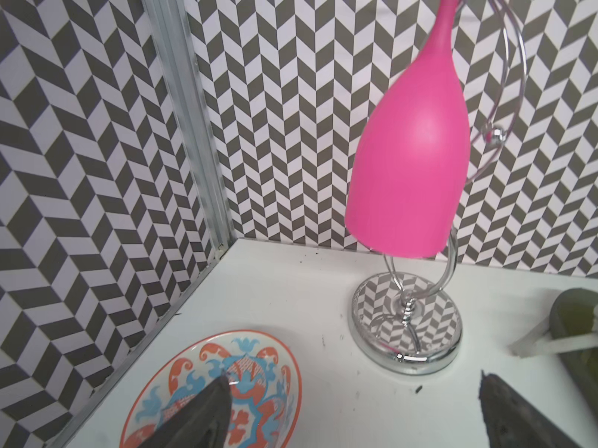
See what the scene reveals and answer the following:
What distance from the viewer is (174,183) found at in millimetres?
418

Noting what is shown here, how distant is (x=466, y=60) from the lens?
30.0 cm

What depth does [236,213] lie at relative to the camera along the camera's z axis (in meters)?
0.501

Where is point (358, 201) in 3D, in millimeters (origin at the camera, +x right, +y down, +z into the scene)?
(44, -15, 179)

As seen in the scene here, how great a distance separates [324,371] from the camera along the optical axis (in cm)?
27.1

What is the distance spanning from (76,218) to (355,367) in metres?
0.332

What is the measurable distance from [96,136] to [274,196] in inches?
9.31

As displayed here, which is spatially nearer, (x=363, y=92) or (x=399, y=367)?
(x=399, y=367)

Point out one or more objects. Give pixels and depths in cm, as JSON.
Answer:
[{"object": "chevron walls", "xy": [80, 154], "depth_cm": 29.5}]

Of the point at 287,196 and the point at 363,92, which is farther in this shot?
the point at 287,196

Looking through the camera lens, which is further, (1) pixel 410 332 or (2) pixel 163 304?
(2) pixel 163 304

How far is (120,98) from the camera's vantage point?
33.1cm

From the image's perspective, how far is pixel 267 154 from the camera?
16.91 inches

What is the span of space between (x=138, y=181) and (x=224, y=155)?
13.6 centimetres

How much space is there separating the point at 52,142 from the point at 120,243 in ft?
0.385

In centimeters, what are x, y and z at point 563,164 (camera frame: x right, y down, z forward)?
(38.5, -8.3, 31.8)

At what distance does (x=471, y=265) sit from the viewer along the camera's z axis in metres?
0.414

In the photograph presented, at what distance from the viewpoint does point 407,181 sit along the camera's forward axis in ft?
0.495
